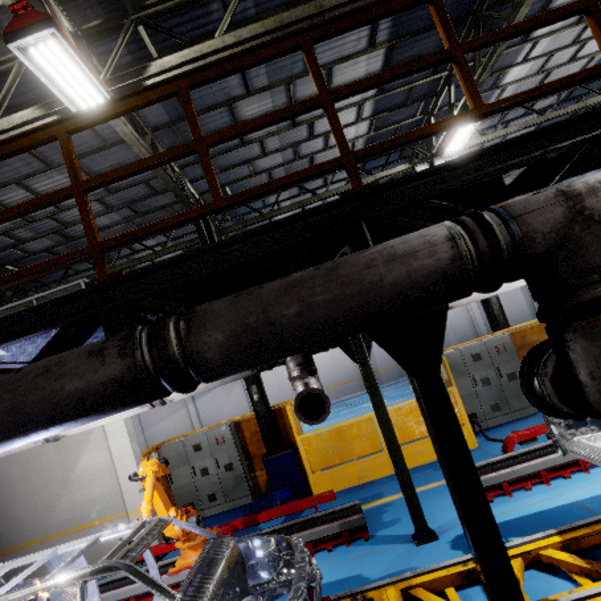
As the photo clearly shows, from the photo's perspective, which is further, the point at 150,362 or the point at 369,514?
the point at 369,514

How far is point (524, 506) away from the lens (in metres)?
6.54

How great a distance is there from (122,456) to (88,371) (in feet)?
28.5

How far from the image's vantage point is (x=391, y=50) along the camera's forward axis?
984 centimetres

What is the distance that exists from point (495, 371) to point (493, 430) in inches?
61.8

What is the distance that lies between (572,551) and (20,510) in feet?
38.0

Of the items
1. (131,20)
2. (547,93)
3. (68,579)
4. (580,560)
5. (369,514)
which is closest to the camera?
(547,93)

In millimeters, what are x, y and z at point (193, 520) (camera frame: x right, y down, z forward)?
(-1877, 3865, 7145)

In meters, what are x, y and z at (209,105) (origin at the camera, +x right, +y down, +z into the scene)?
(-2.04, -4.30, 9.53)

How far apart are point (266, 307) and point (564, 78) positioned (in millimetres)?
2700

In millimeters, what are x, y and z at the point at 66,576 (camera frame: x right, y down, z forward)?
(-2413, 2849, 4127)

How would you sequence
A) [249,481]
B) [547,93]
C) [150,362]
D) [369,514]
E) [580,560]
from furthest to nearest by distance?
[249,481]
[369,514]
[580,560]
[547,93]
[150,362]

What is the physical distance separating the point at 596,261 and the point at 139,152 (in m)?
8.00

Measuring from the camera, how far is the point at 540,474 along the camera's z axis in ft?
23.3

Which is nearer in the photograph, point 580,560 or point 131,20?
point 580,560

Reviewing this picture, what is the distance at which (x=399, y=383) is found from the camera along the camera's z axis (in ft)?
88.8

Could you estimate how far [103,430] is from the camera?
33.0ft

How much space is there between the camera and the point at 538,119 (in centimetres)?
1415

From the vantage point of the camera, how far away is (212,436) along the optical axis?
11.5m

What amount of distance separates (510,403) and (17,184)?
13317mm

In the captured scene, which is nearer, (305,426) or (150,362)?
(150,362)

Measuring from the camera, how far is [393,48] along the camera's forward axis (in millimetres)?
9905

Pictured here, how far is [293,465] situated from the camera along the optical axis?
33.5 ft
